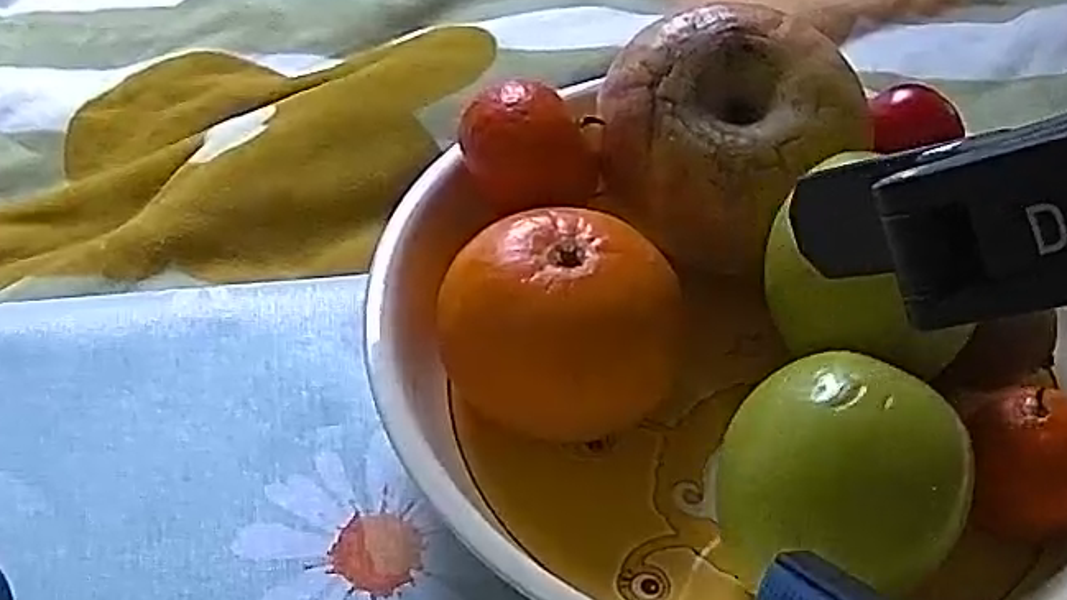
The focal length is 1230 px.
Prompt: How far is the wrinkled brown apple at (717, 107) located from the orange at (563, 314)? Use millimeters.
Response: 71

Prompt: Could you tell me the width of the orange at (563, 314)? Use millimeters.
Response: 55

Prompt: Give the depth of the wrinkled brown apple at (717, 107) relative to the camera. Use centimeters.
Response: 29.0

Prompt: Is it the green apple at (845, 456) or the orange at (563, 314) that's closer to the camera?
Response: green apple

